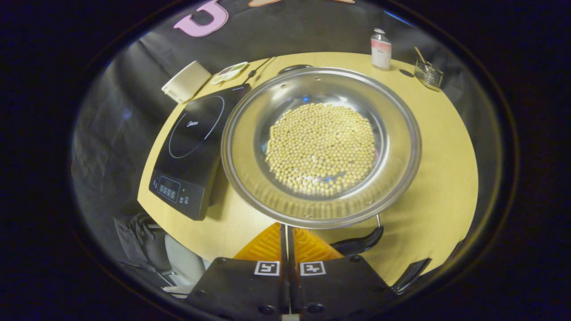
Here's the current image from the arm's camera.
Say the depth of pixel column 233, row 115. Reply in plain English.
22.8 cm, roughly.

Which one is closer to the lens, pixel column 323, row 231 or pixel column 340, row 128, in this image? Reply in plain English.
Pixel column 323, row 231 is closer to the camera.

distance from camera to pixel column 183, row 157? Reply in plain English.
Depth: 25.3 cm.

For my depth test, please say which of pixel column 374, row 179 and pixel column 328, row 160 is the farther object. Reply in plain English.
The more distant is pixel column 328, row 160.

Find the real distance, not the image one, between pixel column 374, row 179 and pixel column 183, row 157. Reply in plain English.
About 36.5 cm apart.

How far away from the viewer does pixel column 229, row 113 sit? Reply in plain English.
It's about 27.0 cm away.

